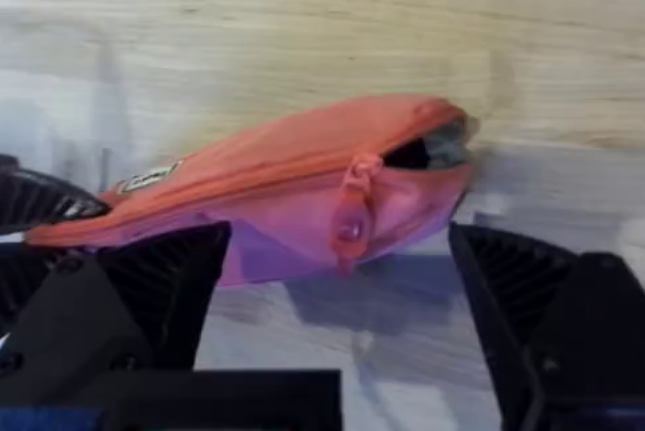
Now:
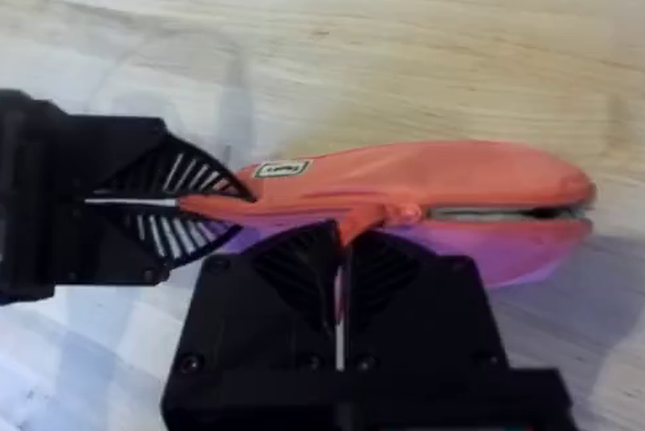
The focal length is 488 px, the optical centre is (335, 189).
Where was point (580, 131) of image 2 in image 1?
[464, 93]
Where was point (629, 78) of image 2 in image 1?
[509, 29]
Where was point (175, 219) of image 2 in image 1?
[23, 249]
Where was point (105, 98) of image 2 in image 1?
out of view
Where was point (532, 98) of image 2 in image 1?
[413, 61]
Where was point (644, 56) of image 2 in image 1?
[522, 4]
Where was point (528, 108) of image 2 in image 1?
[410, 73]
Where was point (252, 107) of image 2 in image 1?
[127, 102]
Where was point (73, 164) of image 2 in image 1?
out of view
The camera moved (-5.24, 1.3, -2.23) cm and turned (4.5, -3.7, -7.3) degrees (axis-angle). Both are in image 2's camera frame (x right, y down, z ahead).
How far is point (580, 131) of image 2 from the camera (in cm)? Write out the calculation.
Same point in image 1: (464, 93)
Lens distortion: small
Corrected for the turn = (464, 93) rotated by (-4.5, 3.7, 7.3) degrees = (506, 150)
Shift in x = 506 - 580 = -74 px
Pixels from centre = 506 - 335 = 171 px
Depth = (focal length × move right - pixels from centre × move ahead) / shift = (488 × (-5.24) - 171 × (-2.23)) / (-74) = (-2557.12 - (-381.33)) / (-74) = -2175.79 / (-74) = 29.4 cm
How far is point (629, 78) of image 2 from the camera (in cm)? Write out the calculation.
Same point in image 1: (509, 29)
Lens distortion: small
Corrected for the turn = (509, 29) rotated by (-4.5, 3.7, 7.3) degrees = (558, 92)
Shift in x = 558 - 629 = -71 px
Pixels from centre = 558 - 335 = 223 px
Depth = (focal length × move right - pixels from centre × move ahead) / shift = (488 × (-5.24) - 223 × (-2.23)) / (-71) = (-2557.12 - (-497.29)) / (-71) = -2059.83 / (-71) = 29.0 cm
